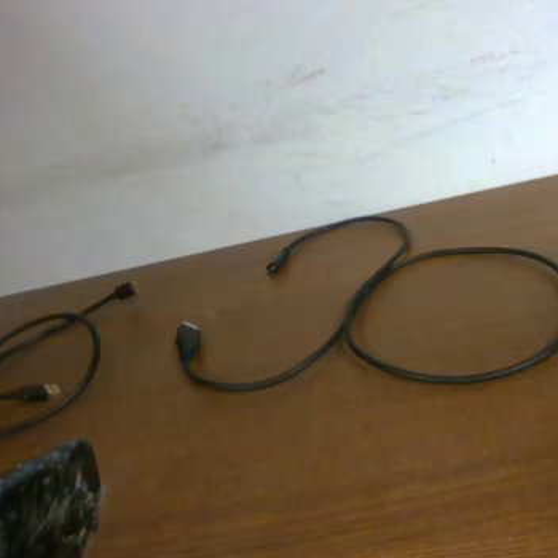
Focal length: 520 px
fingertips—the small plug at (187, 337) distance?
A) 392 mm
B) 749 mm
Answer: A) 392 mm
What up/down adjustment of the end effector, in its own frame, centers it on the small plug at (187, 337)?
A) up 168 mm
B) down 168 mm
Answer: B) down 168 mm
